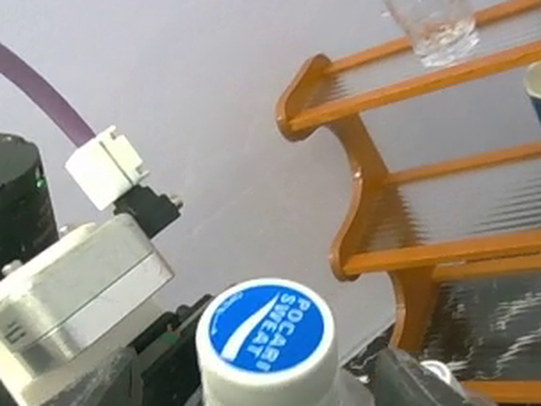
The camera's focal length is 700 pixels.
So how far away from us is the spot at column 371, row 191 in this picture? 27.5 in or so.
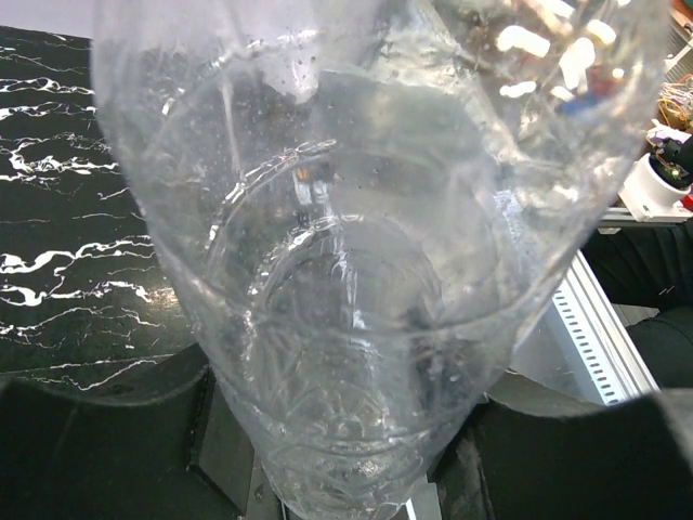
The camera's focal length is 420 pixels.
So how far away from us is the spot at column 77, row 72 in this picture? 23.5 in or so.
